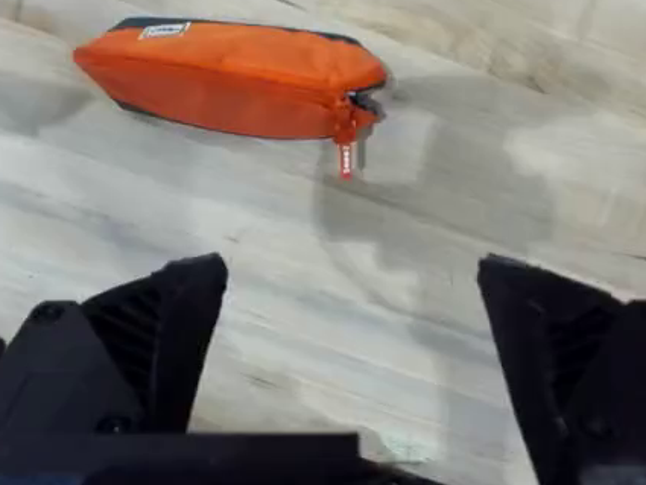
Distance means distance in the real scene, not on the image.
Work out how far the spot at (544, 111) is from the spot at (409, 213). Write numbers in words.
Answer:
Fourteen centimetres
What depth does the camera see the spot at (406, 50) at? Write numbers in words.
Answer:
Forty-six centimetres
whats closer to the camera the spot at (409, 213) or the spot at (326, 53)
Answer:
The spot at (326, 53)
How far is the spot at (426, 459) from where the picture was taken? Write numbers in words.
Answer:
Fifty-four centimetres
What's the distance to the spot at (544, 111) from the camera position? Write numbers in words.
Answer:
Forty-six centimetres
Depth estimate for the spot at (476, 242), please. Write numbers in words.
Answer:
Forty-nine centimetres
